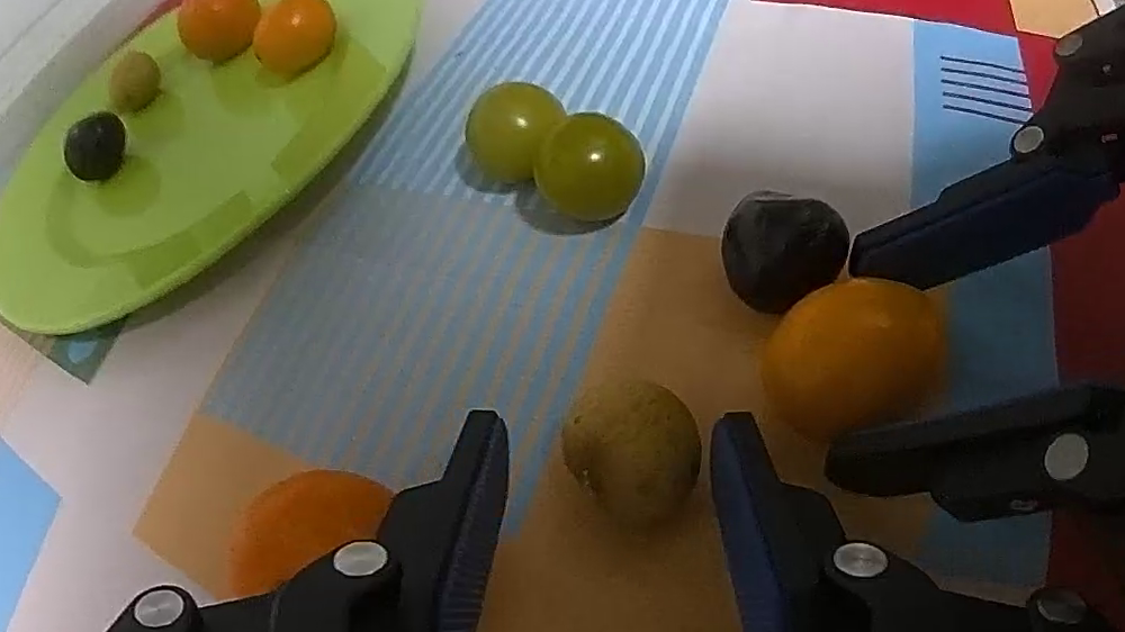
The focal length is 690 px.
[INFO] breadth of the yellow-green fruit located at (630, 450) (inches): 1
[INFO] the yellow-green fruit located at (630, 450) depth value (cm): 12
